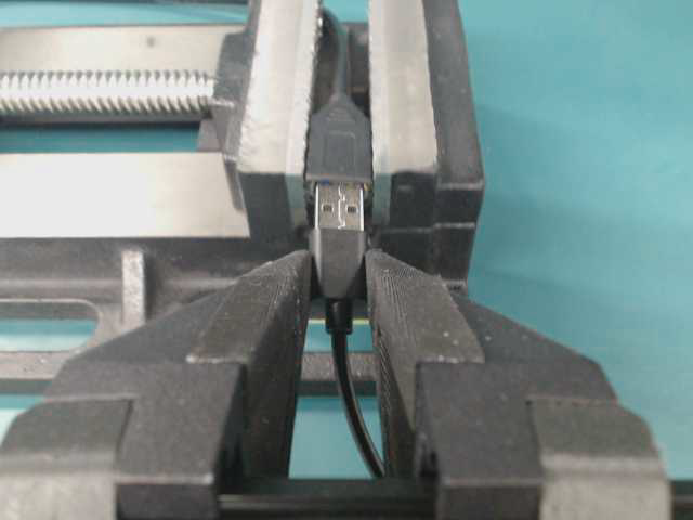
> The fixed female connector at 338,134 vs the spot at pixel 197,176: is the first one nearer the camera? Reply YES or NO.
YES
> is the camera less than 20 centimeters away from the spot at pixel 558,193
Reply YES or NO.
NO
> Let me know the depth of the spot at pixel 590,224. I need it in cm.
~26.5 centimeters
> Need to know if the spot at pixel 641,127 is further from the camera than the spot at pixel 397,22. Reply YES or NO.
YES
